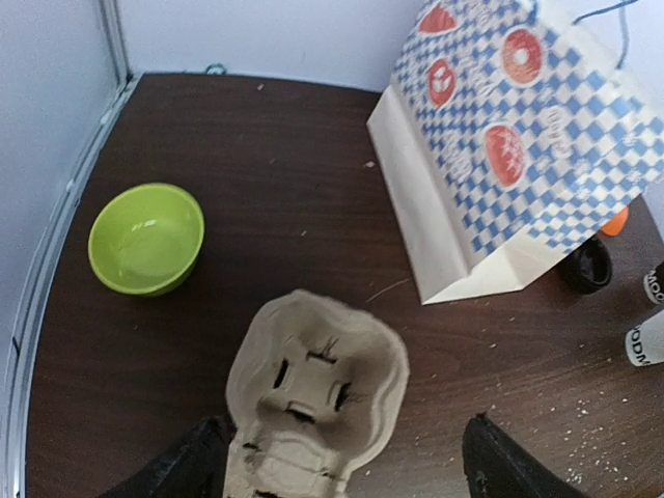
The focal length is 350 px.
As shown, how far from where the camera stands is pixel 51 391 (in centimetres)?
23.7

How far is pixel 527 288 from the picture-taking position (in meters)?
0.409

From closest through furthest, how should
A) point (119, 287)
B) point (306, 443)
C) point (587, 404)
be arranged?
1. point (306, 443)
2. point (119, 287)
3. point (587, 404)

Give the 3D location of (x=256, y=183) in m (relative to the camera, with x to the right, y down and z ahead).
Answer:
(-0.099, -0.088, 0.392)

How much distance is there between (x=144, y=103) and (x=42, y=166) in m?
0.177

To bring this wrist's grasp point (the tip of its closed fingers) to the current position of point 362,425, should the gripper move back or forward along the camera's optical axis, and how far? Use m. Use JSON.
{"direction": "forward", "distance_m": 0.108}

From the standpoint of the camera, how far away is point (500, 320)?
14.92 inches

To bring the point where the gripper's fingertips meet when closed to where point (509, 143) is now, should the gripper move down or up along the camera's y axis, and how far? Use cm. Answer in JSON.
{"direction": "up", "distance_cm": 14.0}

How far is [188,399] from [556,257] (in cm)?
39.0

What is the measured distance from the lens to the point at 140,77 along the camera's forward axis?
446 mm

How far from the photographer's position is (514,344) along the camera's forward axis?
367 millimetres

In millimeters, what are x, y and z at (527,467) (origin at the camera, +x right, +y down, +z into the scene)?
(42, 47, 61)

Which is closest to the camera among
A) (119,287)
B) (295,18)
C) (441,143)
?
(119,287)

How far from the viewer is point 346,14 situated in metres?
0.425

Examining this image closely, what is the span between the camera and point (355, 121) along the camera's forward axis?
0.480 metres

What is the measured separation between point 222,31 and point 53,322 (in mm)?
458

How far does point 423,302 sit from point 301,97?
0.345 meters

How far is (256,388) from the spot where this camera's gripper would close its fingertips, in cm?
12.6

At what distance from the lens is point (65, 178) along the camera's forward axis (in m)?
0.369

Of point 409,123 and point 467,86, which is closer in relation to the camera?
point 467,86

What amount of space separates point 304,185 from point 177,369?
0.813 ft

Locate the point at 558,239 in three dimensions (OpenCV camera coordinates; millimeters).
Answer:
(217, -20, 302)

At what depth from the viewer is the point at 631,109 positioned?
0.470 ft

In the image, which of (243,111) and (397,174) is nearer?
(397,174)

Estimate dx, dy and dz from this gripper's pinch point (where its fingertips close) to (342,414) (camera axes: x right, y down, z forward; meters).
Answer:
(0.000, 0.055, 0.132)

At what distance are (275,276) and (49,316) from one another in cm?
24.9

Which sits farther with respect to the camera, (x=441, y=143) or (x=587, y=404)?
(x=587, y=404)
